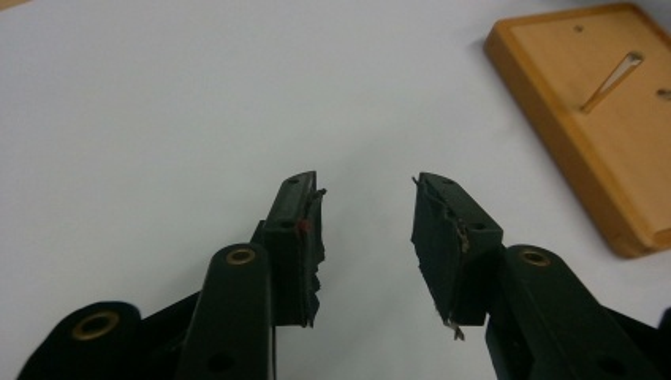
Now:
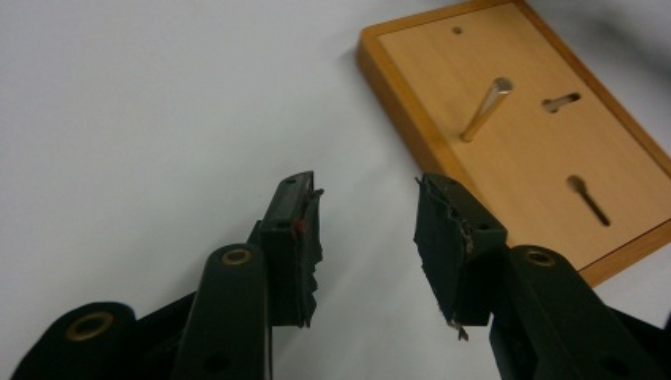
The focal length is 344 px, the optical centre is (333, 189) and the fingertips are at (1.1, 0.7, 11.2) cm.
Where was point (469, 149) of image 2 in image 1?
[588, 119]
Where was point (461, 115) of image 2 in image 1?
[581, 92]
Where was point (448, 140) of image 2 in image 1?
[570, 110]
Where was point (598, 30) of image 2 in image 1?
out of view
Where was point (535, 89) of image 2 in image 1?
[651, 80]
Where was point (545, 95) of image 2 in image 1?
[660, 86]
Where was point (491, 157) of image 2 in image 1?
[608, 128]
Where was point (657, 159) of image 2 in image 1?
out of view
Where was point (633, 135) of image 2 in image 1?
out of view
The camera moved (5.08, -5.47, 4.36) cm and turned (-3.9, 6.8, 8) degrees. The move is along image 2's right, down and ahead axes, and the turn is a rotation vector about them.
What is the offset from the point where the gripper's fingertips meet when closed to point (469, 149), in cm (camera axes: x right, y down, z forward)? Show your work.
In image 1: (588, 119)
Lens distortion: small
With the camera's turn undone = (588, 119) rotated by (3.9, -6.8, -8) degrees = (521, 70)
Disparity in y = 70 - 149 = -79 px
Pixels from centre = 70 - 189 = -119 px
Depth = (focal length * move down - pixels from centre * move ahead) / disparity = (344 * (-5.47) - (-119) * 4.36) / (-79) = (-1881.68 - (-518.84)) / (-79) = -1362.84 / (-79) = 17.3 cm
Right of the camera = (x - centre x) * depth / focal length = (469 - 333) * 17.3 / 344 = 6.8 cm
Down from the camera = (y - centre y) * depth / focal length = (149 - 189) * 17.3 / 344 = -2.0 cm
From the fingertips = (right, down, depth) - fingertips = (6.8, -2.0, 17.3) - (1.1, 0.7, 11.2) = (5.7, -2.7, 6.1) cm
Would the fingertips close on that exact spot? no
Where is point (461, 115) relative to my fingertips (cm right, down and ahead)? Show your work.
In image 1: (581, 92)
Lens distortion: small
With the camera's turn undone = (581, 92) rotated by (3.9, -6.8, -8) degrees = (512, 45)
Disparity in y = 45 - 115 = -70 px
Pixels from centre = 45 - 189 = -144 px
Depth = (focal length * move down - pixels from centre * move ahead) / disparity = (344 * (-5.47) - (-144) * 4.36) / (-70) = (-1881.68 - (-627.84)) / (-70) = -1253.84 / (-70) = 17.9 cm
Right of the camera = (x - centre x) * depth / focal length = (461 - 333) * 17.9 / 344 = 6.7 cm
Down from the camera = (y - centre y) * depth / focal length = (115 - 189) * 17.9 / 344 = -3.9 cm
From the fingertips = (right, down, depth) - fingertips = (6.7, -3.9, 17.9) - (1.1, 0.7, 11.2) = (5.6, -4.6, 6.7) cm
Would the fingertips close on that exact spot? no
